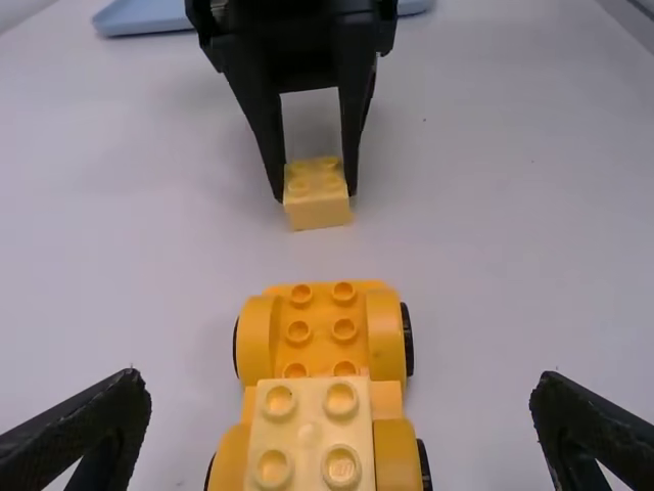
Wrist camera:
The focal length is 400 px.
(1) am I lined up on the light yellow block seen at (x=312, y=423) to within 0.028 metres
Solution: yep
